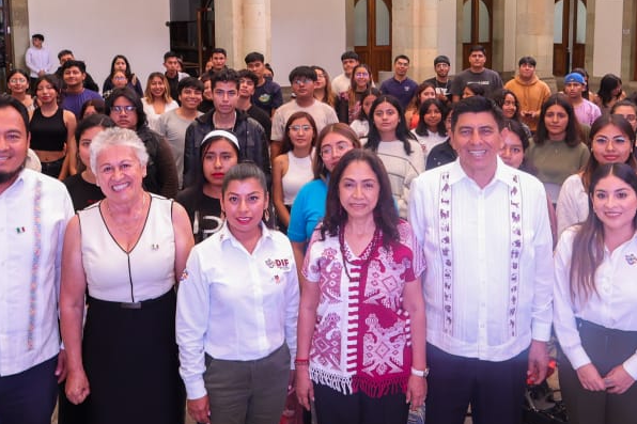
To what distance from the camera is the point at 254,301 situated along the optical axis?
2.58 metres

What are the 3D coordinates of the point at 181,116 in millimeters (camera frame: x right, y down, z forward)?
(-917, -648, 5404)

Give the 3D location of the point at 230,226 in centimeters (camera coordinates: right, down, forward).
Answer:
(-28, 5, 262)

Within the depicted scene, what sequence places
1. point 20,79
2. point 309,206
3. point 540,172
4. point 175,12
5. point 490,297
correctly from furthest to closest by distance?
point 175,12 > point 20,79 > point 540,172 > point 309,206 > point 490,297

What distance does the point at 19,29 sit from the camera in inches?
499

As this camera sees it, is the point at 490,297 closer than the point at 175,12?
Yes

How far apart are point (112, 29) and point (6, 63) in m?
1.77

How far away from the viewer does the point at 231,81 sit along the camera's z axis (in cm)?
474

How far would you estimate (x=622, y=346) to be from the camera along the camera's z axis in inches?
98.8

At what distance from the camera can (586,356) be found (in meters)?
2.52

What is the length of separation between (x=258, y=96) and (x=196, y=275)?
14.6ft

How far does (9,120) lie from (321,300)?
1.14 metres

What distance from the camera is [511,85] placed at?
752cm

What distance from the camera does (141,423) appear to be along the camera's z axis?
2.73 m

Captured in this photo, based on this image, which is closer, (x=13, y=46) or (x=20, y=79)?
(x=20, y=79)

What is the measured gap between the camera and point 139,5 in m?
13.8

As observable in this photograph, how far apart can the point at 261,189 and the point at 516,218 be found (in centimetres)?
85

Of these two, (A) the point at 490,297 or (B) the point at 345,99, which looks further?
(B) the point at 345,99

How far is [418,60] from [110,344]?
10.6m

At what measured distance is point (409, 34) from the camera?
1237cm

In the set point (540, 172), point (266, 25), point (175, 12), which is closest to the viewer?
point (540, 172)

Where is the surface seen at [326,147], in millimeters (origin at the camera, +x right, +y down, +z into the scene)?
(42, -296, 3601)

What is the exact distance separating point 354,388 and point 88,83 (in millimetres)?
7551
